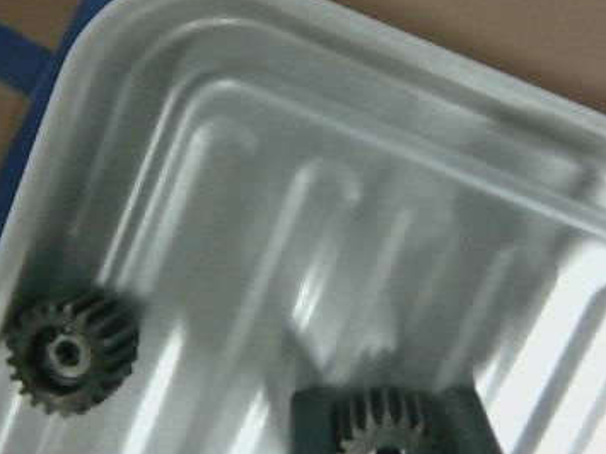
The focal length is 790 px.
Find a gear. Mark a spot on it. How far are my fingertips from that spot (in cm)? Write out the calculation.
Where the fingertips would meet: at (384, 441), depth ≈ 16.0 cm
Gear: at (74, 343), depth ≈ 14.5 cm
Ahead = object depth − fingertip depth = 14.5 − 16.0 = -1.5 cm
Right of the fingertips ≈ -5.8 cm
Down from the fingertips ≈ -2.3 cm
Total distance = √(ahead² + right² + down²) = √((-1.5)² + (-5.8)² + (-2.3)²) = 6.4 cm
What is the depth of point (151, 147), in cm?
14.6
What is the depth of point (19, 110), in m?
0.150
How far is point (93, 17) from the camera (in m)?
0.146
